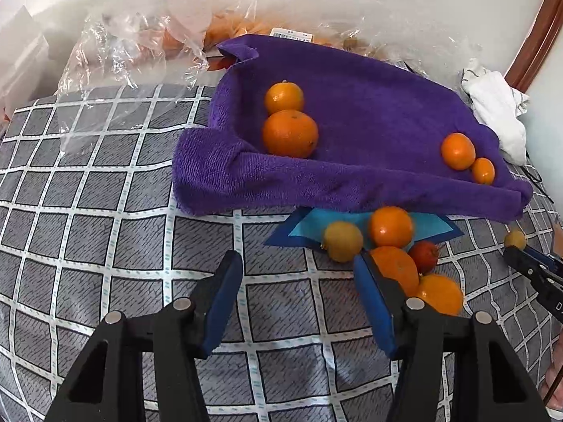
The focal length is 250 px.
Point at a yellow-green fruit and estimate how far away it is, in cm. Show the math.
Pixel: (342, 241)
Edge pixels: (328, 255), (355, 226)
Size in the image = sqrt((355 - 328)^2 + (255 - 226)^2) = 40 px
Actual size ≈ 2.4 cm
Depth = focal length * actual size / size in the image = 250 * 2.4 / 40 = 15.0 cm
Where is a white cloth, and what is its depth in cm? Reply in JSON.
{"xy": [498, 104], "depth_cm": 30.3}
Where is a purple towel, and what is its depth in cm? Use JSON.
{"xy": [382, 118], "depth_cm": 25.5}
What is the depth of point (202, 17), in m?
0.23
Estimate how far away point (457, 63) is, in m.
0.36
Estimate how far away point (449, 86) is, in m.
0.39
